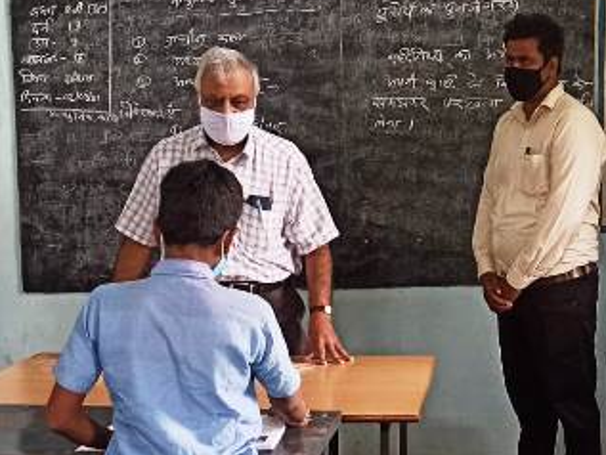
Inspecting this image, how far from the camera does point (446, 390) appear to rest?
15.1 ft

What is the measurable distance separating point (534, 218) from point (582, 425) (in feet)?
2.23

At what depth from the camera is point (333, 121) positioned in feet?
14.8

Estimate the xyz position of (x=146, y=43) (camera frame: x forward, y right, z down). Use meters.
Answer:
(4.60, -0.61, -0.72)

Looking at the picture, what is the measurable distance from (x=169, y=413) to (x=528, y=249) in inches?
66.4

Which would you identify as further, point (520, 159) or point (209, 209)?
point (520, 159)

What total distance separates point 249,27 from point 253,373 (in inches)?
98.9

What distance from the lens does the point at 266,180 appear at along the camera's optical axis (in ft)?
11.2

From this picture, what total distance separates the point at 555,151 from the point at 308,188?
2.57ft

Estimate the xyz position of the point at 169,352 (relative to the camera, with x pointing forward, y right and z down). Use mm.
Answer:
(2155, -245, 231)

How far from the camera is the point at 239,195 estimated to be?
230 cm

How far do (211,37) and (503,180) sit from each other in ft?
4.64

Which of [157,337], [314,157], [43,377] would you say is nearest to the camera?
[157,337]

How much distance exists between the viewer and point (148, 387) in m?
2.16

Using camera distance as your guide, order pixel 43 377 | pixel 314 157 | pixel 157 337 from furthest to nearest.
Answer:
1. pixel 314 157
2. pixel 43 377
3. pixel 157 337

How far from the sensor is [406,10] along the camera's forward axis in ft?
14.5

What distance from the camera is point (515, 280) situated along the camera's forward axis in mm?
3572

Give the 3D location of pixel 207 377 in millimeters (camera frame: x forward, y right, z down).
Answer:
(2155, -175, 278)

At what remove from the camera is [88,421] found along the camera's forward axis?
2.36 meters

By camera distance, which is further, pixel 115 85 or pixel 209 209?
pixel 115 85

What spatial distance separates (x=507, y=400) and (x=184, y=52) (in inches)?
73.8

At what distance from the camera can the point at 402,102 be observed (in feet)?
14.6
